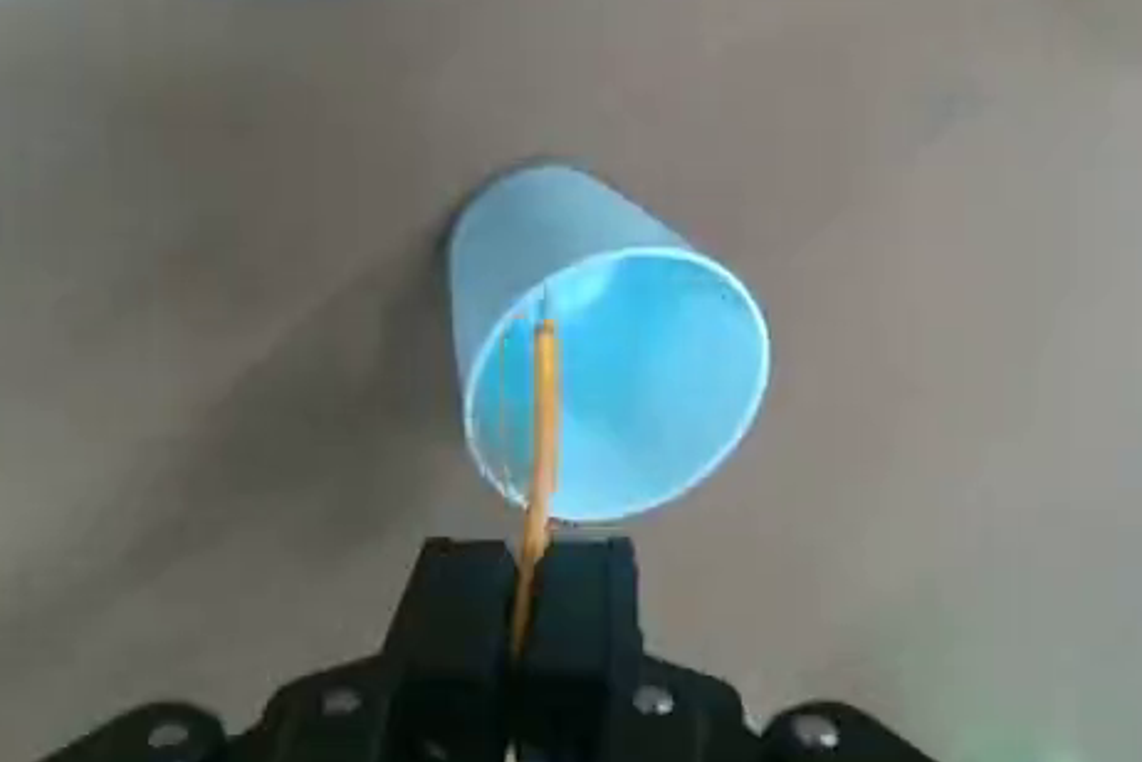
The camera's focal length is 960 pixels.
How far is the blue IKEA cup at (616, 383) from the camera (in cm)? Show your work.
True size ≈ 9.6 cm
Edges: (586, 173), (635, 514)
Size in pixels = sqrt((635 - 586)^2 + (514 - 173)^2) = 345 px
Distance from the camera = focal length * true size / size in pixels = 960 * 9.6 / 345 = 26.7 cm
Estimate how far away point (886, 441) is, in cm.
38.8
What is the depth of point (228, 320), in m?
0.271
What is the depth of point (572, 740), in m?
0.115
